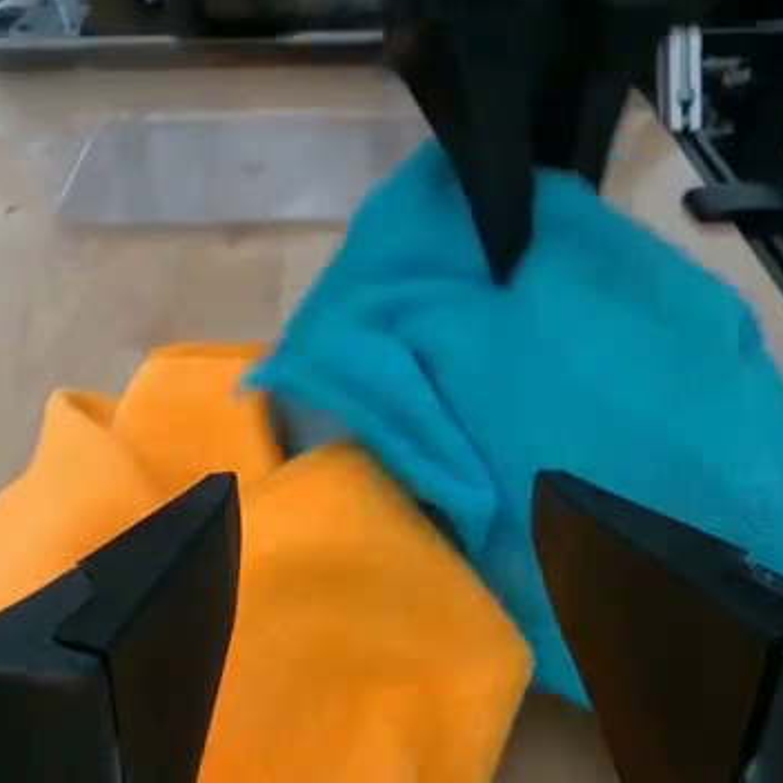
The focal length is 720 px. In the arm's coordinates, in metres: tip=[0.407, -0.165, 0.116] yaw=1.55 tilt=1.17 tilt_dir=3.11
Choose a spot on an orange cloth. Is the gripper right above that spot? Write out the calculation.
Orange cloth: at (379, 652)
Going straight down, the gripper lands at: (354, 745)
Offset right in the picture ≈ 0.007 m
Offset up in the picture ≈ 0.019 m
Picture right, in the arm's axes = (cos(yaw), sin(yaw)) = (cos(1.55), sin(1.55)) = (0.021, 1.000)
Picture up, in the arm's axes = (-sin(yaw), cos(yaw)) = (-1.000, 0.021)
Move = offset right · picture right + offset up · picture up = 0.007 · (0.021, 1.000) + 0.019 · (-1.000, 0.021) = (-0.019, 0.007) m
Target = tip + move = (0.407, -0.165) + (-0.019, 0.007) = (0.388, -0.158) m
Length of the move = √((-0.019)² + 0.007²) = 0.02025 m
Lined up (within 0.02 m)? 0.02025 ≥ 0.02, so no
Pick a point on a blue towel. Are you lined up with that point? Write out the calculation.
Blue towel: at (590, 372)
Going straight down, the gripper lands at: (354, 745)
Offset right in the picture ≈ 0.057 m
Offset up in the picture ≈ 0.063 m
Picture right, in the arm's axes = (cos(yaw), sin(yaw)) = (cos(1.55), sin(1.55)) = (0.021, 1.000)
Picture up, in the arm's axes = (-sin(yaw), cos(yaw)) = (-1.000, 0.021)
Move = offset right · picture right + offset up · picture up = 0.057 · (0.021, 1.000) + 0.063 · (-1.000, 0.021) = (-0.062, 0.058) m
Target = tip + move = (0.407, -0.165) + (-0.062, 0.058) = (0.345, -0.107) m
Length of the move = √((-0.062)² + 0.058²) = 0.085 m
Lined up (within 0.02 m)? 0.085 ≥ 0.02, so no
